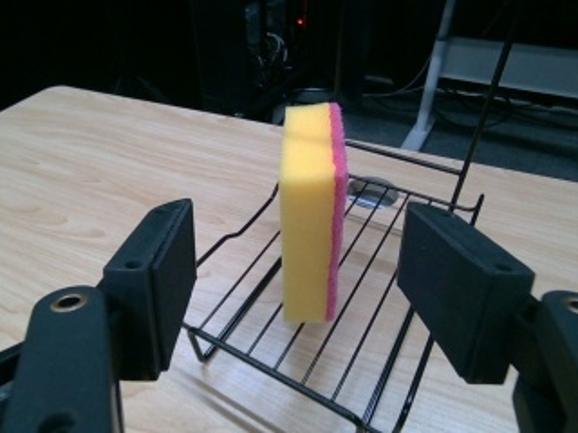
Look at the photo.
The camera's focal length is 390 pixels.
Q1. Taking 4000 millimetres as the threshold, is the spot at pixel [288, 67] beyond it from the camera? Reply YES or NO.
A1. NO

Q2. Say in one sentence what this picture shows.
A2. A yellow and pink sponge stands on a black wire rack on a wooden table, between the two dark jaws of a gripper.

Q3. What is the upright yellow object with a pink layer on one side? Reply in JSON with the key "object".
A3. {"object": "sponge"}

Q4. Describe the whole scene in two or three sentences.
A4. A light wood-grain table holds a black wire rack with a two-coloured sponge standing upright on it. The dark jaws of a gripper reach in from the left and right edges of the view. Behind the table it is dim, with some cables, a small red light and a pale metal stand on the floor.

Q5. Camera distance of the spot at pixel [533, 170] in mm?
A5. 1501

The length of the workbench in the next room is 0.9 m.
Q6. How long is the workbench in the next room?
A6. 0.9 m

